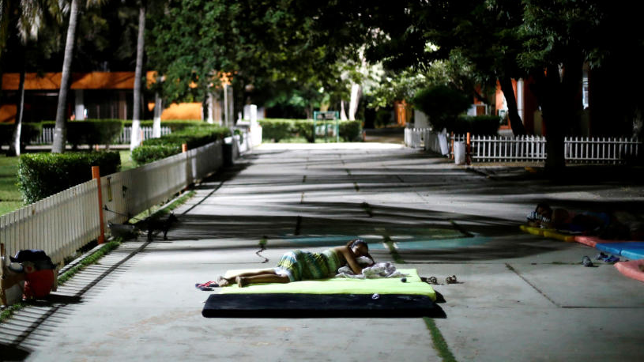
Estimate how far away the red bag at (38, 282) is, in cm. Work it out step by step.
Edge pixels: (24, 284), (54, 284)
Real size ≈ 29.5 cm
Size in the image = 54 - 24 = 30 px
Focal length ≈ 880 px
Distance = focal length × real size / size in the image = 880 × 29.5 / 30 = 865.3 cm
